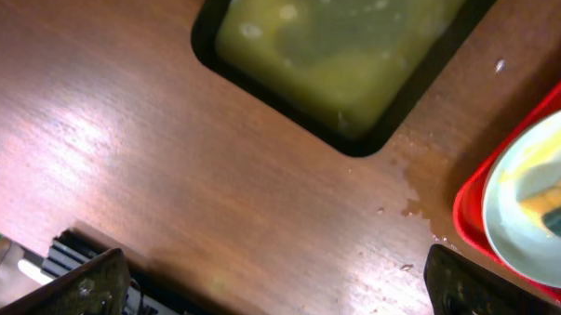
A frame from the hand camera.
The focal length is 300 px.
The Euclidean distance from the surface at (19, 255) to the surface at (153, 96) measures 202.3cm.
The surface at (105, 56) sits 30.1cm from the camera.
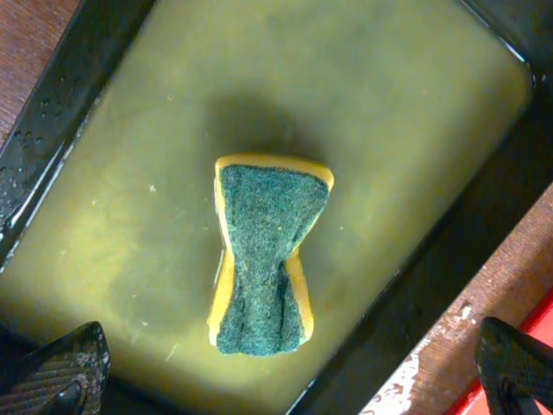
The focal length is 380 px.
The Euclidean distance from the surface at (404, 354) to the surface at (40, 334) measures 18.2cm.
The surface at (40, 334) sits 19.6cm from the camera.
